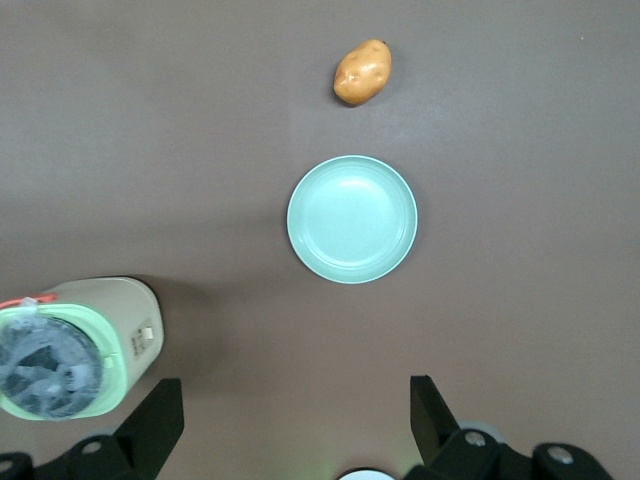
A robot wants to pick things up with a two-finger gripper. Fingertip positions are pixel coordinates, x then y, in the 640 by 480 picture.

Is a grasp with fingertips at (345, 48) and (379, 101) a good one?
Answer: Yes

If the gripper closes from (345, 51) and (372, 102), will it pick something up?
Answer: Yes

